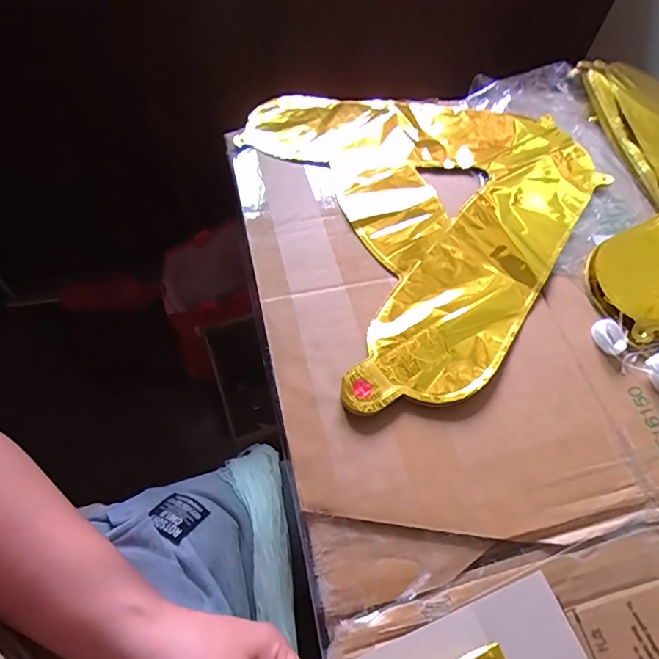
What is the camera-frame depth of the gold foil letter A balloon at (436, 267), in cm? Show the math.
Opposite edges: (239, 144), (581, 146)
Actual size parallel to the image plane ≈ 34.7 cm
Size in pixels = √((581 − 239)² + (146 − 144)²) = 342 px
Focal length ≈ 470 px
Depth = focal length × actual size / size in pixels = 470 × 34.7 / 342 = 47.7 cm
